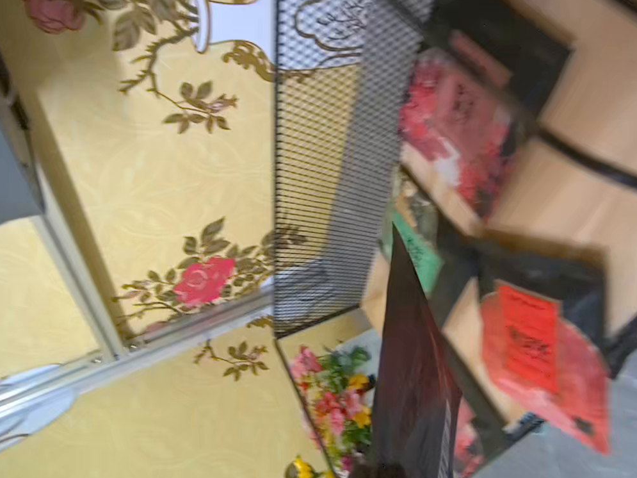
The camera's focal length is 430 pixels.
[request] Camera-to-point at 437,166 range? In cm, please. Round it. Just the number.
[reply] 24
[request] Checking: how far is the point at 177,304 from my camera right now? In cm, please. Round it. Just the number.
[reply] 81
[request] hey which is further back, the point at 518,304 or the point at 104,223
[reply] point at 104,223
[request] Which is nearer to us in this shot, the point at 175,245 or the point at 477,384?
[reply] point at 477,384
[request] How far does the camera sit from the point at 487,26? In cm, please. Round it. Just the number.
[reply] 18
[request] How much distance lies between the point at 487,26 and the point at 518,304, point to point? In cm, please. Round it. Just the number.
[reply] 12
